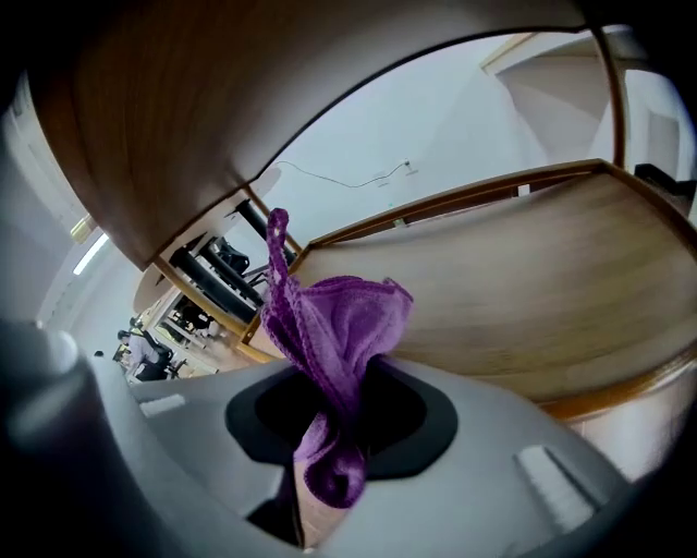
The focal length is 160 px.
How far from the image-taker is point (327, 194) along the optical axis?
44.82 inches

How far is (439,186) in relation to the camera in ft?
2.787

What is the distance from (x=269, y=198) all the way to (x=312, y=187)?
1.546 ft

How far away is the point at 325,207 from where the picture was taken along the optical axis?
124.7 centimetres

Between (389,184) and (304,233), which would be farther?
(304,233)

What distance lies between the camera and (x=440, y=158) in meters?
0.724

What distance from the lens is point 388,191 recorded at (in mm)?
989

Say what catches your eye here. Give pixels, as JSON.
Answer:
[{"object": "bunched cloth", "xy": [332, 322]}]

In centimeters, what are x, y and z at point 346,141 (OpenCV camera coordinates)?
(-1.0, -77.7, 79.1)

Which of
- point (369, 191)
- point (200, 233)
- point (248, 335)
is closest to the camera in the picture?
point (248, 335)

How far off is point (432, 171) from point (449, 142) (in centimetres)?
19.1

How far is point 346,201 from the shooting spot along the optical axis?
3.755ft

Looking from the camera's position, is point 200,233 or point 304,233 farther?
point 304,233

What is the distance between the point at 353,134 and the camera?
75.0 centimetres

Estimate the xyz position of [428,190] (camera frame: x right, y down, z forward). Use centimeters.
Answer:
(49.6, -53.2, 89.3)

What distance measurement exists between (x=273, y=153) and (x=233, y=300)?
0.616 metres

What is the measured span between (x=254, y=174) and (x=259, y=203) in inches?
2.45

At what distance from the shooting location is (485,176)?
683mm
